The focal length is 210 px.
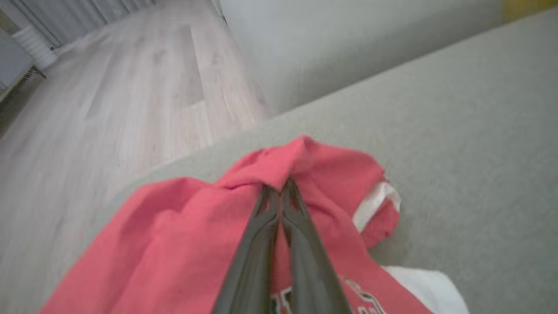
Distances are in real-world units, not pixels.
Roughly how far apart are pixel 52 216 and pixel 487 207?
4.159 ft

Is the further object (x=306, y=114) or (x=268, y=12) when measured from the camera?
(x=268, y=12)

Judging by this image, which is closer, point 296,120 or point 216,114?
point 296,120

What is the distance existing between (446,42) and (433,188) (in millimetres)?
464

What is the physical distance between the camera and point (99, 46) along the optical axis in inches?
78.71

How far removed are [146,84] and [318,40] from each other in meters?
1.24

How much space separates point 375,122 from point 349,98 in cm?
5.7

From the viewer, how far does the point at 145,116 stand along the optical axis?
106.3cm

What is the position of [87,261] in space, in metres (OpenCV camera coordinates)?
(-0.110, 0.055, 0.117)

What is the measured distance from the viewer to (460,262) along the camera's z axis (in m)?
0.14

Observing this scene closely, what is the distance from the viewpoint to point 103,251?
0.12 metres

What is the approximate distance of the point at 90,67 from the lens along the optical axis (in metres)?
1.70

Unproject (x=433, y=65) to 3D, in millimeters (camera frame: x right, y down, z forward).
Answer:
(205, -135, 276)

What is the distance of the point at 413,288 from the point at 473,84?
0.24m

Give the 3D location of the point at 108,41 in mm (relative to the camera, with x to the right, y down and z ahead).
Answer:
(-1695, -1245, 2022)

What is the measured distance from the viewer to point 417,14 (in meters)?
0.42

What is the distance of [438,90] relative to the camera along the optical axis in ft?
0.80

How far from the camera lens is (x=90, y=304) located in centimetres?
10.1

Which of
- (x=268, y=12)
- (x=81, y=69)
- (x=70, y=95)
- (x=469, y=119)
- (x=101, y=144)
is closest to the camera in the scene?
(x=469, y=119)

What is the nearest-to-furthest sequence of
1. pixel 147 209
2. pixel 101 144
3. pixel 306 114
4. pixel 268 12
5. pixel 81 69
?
1. pixel 147 209
2. pixel 306 114
3. pixel 268 12
4. pixel 101 144
5. pixel 81 69

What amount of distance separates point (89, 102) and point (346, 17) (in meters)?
1.61

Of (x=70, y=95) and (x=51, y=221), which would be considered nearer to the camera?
(x=51, y=221)

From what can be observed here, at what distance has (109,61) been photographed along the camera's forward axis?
1.67 metres
